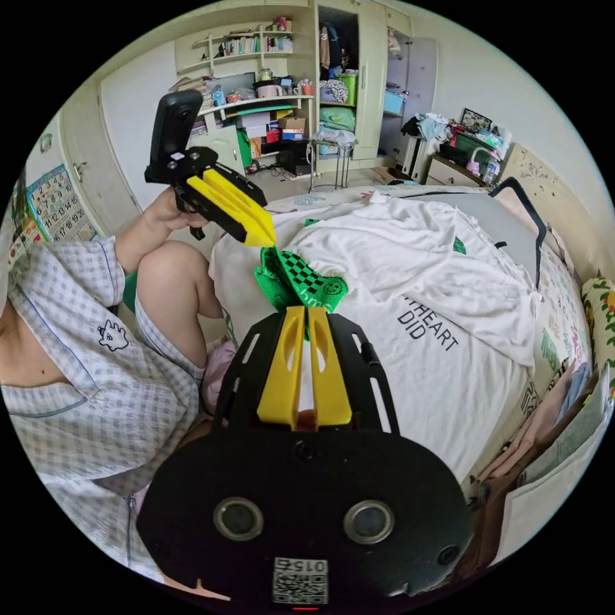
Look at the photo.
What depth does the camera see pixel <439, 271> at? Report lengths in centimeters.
27.5 cm
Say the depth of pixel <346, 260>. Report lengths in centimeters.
27.1 cm
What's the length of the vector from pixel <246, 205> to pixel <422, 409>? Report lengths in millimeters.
294 mm
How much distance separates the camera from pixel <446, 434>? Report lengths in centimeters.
15.2 cm
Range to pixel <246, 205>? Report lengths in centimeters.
14.6 cm
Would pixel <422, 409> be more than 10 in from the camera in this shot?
No
